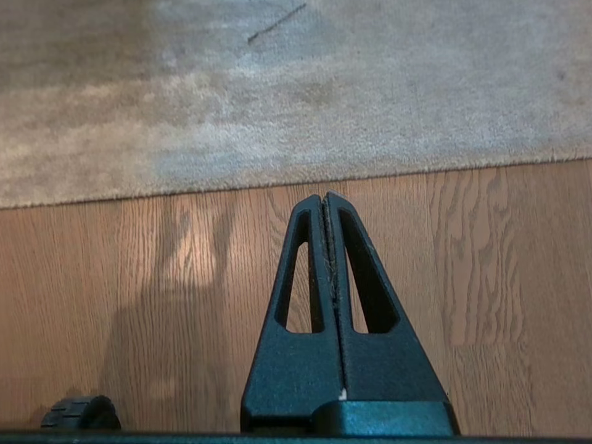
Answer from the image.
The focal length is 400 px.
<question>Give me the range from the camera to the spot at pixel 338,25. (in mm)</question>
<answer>Maybe 646 mm.</answer>
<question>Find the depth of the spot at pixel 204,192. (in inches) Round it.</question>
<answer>I'd say 25 in.</answer>
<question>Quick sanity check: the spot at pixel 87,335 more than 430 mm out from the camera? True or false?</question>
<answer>True.</answer>
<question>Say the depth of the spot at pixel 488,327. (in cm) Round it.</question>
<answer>About 60 cm.</answer>
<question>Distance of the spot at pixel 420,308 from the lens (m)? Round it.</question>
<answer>The spot at pixel 420,308 sits about 0.60 m away.</answer>
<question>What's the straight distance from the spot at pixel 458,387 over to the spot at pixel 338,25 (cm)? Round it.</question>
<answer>The distance is about 59 cm.</answer>
